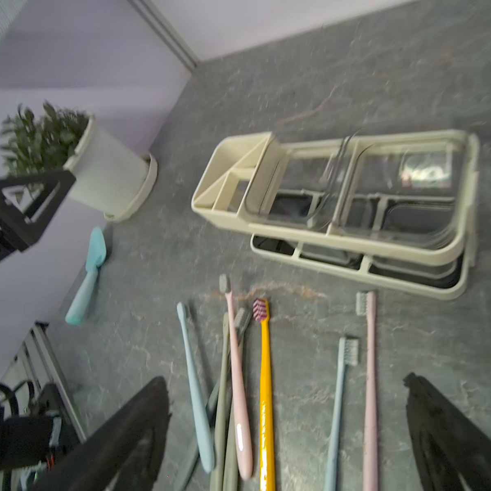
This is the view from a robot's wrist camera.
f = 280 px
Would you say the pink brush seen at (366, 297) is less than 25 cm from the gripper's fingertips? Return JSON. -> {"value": true}
